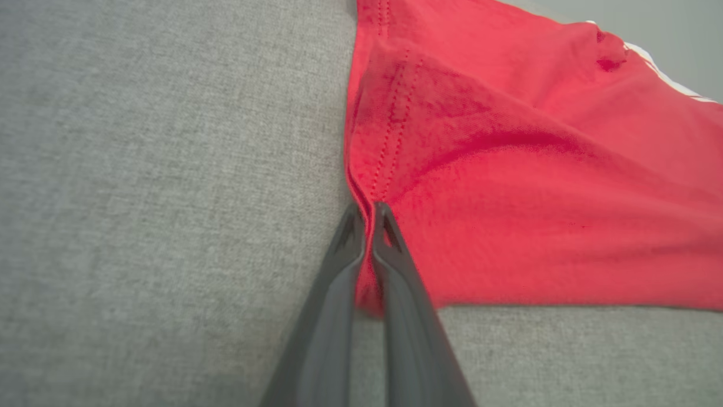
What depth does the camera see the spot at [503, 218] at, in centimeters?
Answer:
11.8 centimeters
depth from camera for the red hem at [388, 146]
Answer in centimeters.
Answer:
11.4 centimeters
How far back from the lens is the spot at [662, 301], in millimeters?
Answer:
133 millimeters
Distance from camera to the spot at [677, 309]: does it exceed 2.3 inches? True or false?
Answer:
True
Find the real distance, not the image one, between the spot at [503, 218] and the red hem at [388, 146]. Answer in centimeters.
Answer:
5.6 centimeters
